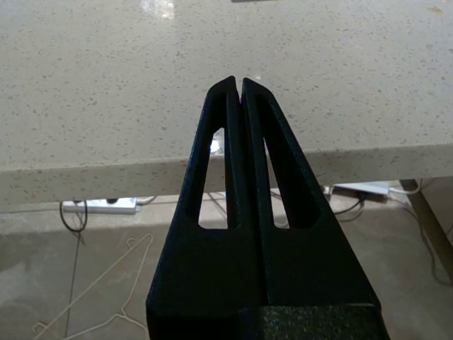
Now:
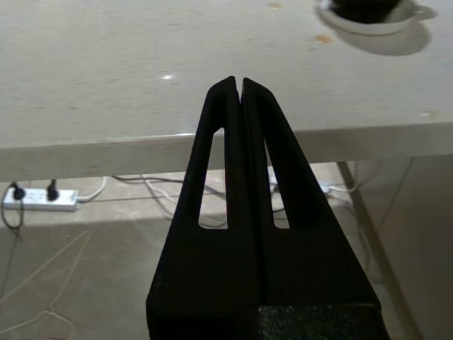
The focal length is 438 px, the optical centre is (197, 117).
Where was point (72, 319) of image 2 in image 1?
[143, 322]
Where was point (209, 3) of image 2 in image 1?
[367, 8]
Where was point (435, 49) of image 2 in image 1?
out of view
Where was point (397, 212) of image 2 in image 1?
out of view
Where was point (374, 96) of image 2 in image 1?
out of view
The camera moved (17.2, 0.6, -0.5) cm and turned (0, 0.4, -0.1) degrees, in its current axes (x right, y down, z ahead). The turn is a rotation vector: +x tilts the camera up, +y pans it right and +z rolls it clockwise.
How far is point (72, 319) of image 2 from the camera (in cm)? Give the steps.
Same point in image 1: (143, 322)
Lens distortion: small
Corrected for the turn = (143, 322) rotated by (0, -0.4, 0.1) degrees = (140, 322)
Disparity in x = 140 - 72 = 68 px
Pixels from centre = 140 - 197 = -57 px
Depth = (focal length × move right - pixels from centre × move ahead) / disparity = (438 × 17.2 - (-57) × (-0.5)) / 68 = (7533.6 - 28.5) / 68 = 7505.1 / 68 = 110.4 cm
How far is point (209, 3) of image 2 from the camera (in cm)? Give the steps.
Same point in image 1: (367, 8)
Lens distortion: small
Corrected for the turn = (367, 8) rotated by (0, -0.4, 0.1) degrees = (364, 9)
Disparity in x = 364 - 209 = 155 px
Pixels from centre = 364 - 197 = 167 px
Depth = (focal length × move right - pixels from centre × move ahead) / disparity = (438 × 17.2 - 167 × (-0.5)) / 155 = (7533.6 - (-83.5)) / 155 = 7617.1 / 155 = 49.1 cm
